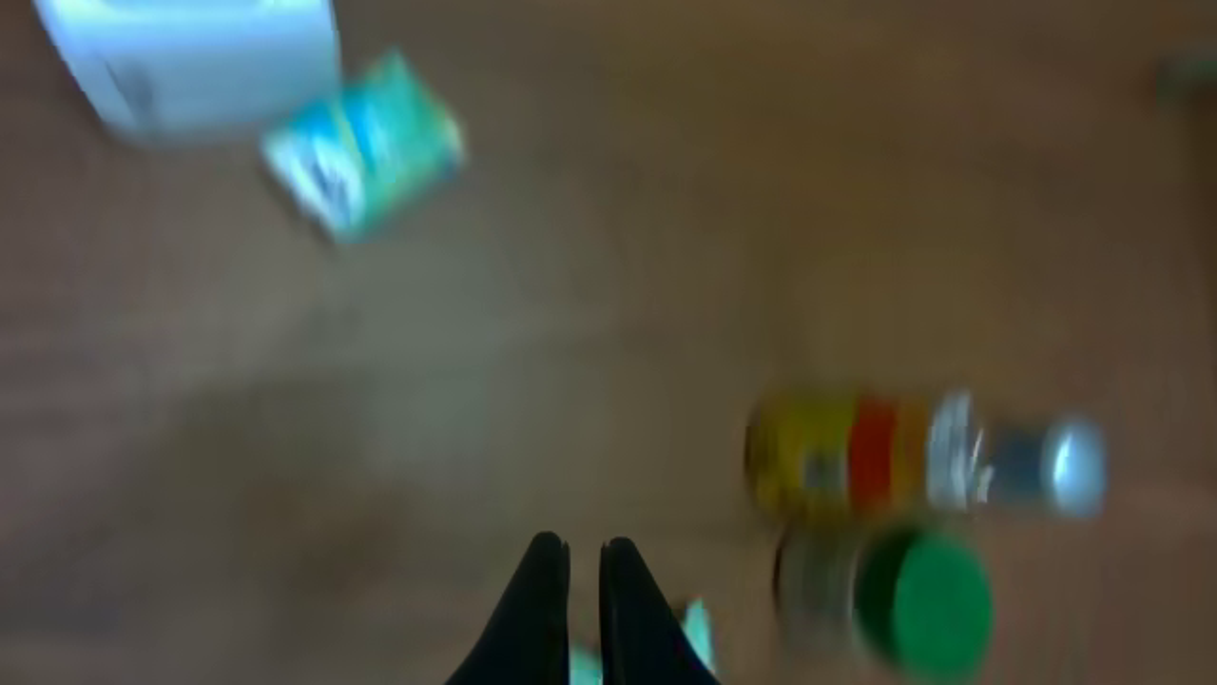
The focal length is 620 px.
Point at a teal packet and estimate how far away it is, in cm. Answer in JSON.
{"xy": [369, 145], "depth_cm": 27.3}
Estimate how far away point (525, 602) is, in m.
0.071
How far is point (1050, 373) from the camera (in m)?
0.478
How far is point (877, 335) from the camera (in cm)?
40.8
